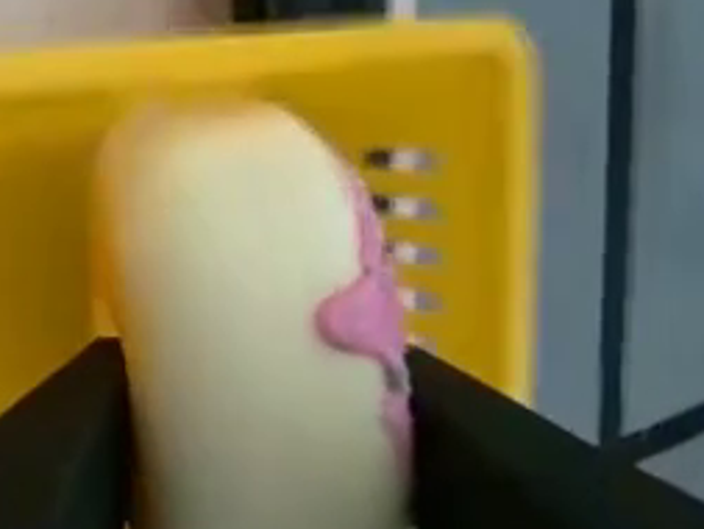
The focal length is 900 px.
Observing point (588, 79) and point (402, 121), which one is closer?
point (402, 121)

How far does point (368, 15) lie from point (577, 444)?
0.307 ft

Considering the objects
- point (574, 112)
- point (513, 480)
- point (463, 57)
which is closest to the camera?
point (513, 480)

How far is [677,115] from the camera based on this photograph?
1754mm

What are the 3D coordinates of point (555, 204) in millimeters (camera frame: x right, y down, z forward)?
(320, -99, 1565)

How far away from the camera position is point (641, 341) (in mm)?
1800

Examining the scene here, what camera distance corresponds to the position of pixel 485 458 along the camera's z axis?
8.1 cm

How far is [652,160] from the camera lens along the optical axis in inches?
67.94

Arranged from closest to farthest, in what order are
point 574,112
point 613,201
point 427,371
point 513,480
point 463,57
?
point 513,480, point 427,371, point 463,57, point 574,112, point 613,201

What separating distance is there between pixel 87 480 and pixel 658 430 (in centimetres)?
193.5

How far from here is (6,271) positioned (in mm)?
137

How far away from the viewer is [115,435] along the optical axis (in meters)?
0.085

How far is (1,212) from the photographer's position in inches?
5.29

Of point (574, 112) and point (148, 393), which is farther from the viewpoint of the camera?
point (574, 112)

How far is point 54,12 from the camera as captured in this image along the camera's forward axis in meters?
0.139

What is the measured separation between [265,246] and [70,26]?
7.7 cm

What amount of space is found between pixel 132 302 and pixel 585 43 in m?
1.555

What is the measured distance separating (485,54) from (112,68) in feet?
0.184

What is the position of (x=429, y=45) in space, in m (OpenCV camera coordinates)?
(0.009, -0.028, 0.117)

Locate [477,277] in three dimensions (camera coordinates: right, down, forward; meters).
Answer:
(0.017, 0.002, 0.132)

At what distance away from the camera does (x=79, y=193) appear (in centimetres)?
14.2

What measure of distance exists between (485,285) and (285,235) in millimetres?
52

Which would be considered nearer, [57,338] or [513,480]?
[513,480]
